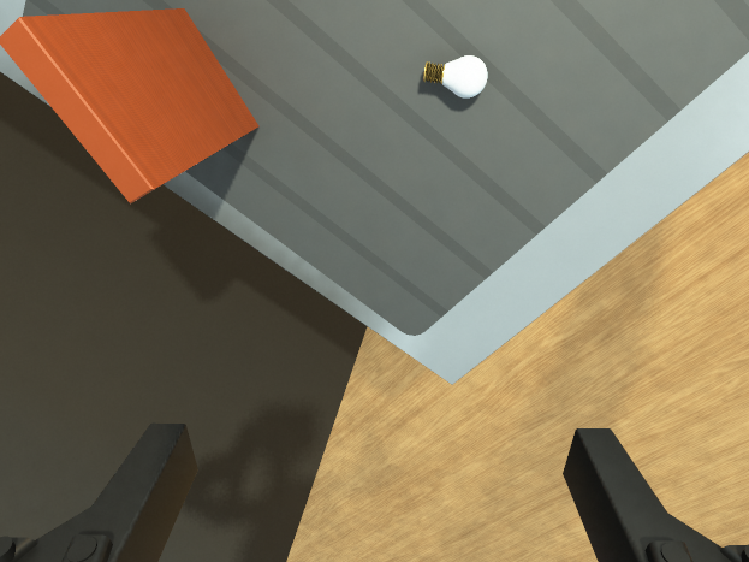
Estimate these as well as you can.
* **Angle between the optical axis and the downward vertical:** 34°
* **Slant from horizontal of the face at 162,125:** 90°
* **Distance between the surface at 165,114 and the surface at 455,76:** 0.165 meters
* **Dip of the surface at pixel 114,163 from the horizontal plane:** 0°
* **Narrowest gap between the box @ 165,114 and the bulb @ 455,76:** 0.123 meters
